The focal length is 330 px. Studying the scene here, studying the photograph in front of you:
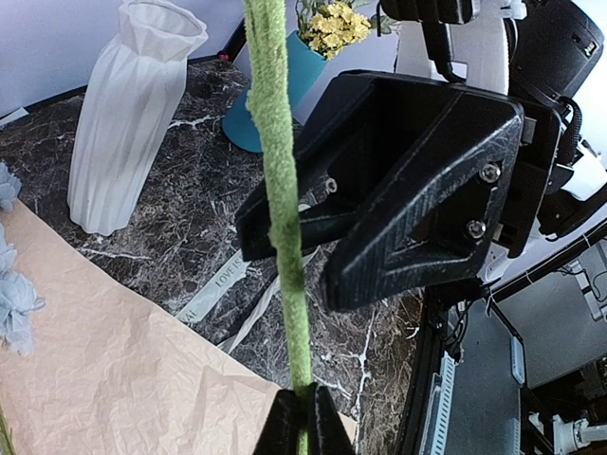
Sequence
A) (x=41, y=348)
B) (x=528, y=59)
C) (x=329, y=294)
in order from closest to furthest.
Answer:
1. (x=329, y=294)
2. (x=528, y=59)
3. (x=41, y=348)

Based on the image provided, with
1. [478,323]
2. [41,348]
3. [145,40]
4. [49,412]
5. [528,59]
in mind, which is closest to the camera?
[528,59]

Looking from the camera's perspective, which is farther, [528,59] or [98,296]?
[98,296]

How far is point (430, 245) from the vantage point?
0.106m

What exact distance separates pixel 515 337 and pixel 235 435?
0.933 metres

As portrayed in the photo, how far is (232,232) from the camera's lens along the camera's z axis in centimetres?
43.9

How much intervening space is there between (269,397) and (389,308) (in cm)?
30.0

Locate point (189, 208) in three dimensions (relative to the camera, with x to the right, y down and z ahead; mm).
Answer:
(-141, -27, 417)

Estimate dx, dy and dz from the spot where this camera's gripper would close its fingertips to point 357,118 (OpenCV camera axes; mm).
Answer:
(18, -91, 12)

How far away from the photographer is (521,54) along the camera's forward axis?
0.124 metres

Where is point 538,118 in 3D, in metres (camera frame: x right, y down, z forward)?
(0.091, -0.041, 0.093)

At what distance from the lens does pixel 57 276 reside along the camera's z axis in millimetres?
264

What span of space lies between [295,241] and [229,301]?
0.319 metres

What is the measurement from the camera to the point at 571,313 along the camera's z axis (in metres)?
0.756

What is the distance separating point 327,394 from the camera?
0.083m

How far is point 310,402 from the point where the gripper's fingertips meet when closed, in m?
0.015

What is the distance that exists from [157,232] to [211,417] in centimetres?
21.9

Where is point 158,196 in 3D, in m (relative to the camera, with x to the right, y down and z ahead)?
(-0.177, -0.041, 0.397)

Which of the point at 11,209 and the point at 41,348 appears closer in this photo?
the point at 41,348

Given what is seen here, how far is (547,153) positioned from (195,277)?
357 millimetres

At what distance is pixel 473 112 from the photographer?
8.4cm

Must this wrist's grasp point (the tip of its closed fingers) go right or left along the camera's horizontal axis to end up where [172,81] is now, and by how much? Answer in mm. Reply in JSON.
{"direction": "left", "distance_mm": 93}

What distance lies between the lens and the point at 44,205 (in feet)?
0.949

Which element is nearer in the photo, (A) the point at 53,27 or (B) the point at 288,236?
(B) the point at 288,236

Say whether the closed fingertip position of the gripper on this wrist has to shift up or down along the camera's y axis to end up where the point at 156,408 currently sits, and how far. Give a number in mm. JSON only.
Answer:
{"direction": "down", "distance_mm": 113}

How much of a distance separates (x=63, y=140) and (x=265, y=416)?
1.378 ft

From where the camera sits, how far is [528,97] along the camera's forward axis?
133mm
